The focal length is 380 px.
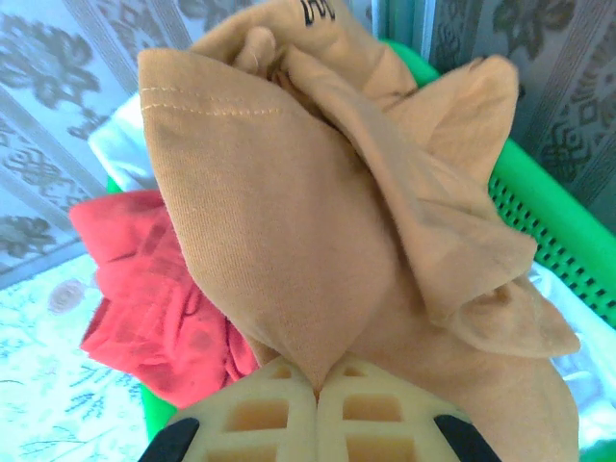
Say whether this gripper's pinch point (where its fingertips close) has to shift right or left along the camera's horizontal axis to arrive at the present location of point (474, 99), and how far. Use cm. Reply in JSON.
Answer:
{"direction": "right", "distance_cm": 9.6}

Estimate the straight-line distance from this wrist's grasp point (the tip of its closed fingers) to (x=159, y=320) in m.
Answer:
0.132

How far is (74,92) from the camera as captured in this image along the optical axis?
0.297 metres

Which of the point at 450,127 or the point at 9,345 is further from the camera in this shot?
the point at 9,345

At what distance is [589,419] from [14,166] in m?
0.442

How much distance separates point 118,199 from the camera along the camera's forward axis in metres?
0.218

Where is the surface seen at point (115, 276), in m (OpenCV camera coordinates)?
(-0.105, 0.025, 0.199)

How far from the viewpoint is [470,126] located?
22.2cm

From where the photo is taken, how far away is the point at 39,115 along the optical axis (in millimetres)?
299

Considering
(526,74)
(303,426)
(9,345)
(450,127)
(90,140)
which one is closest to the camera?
(303,426)

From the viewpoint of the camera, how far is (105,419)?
0.963ft

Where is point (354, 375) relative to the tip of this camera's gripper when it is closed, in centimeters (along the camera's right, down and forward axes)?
(0.8, -0.5, -1.5)

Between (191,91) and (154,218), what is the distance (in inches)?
5.39

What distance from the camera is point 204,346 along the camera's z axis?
194 millimetres

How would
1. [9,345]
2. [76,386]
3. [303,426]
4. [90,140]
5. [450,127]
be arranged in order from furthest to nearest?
[9,345], [76,386], [90,140], [450,127], [303,426]

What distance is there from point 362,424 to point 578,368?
0.181m

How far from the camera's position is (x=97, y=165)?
354 mm

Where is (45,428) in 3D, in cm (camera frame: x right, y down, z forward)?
(-21.2, 15.8, 29.7)

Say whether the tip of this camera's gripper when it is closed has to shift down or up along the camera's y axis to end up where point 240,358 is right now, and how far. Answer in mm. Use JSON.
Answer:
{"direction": "down", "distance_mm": 29}

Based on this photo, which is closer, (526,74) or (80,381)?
(526,74)

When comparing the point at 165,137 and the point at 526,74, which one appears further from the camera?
the point at 526,74

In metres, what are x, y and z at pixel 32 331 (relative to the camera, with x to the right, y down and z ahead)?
(-0.259, 0.094, 0.345)

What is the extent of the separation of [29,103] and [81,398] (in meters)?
0.240

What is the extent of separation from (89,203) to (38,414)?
21.0cm

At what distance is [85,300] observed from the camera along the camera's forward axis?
35.2cm

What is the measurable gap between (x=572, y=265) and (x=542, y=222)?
0.091ft

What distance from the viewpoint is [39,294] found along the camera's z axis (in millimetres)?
364
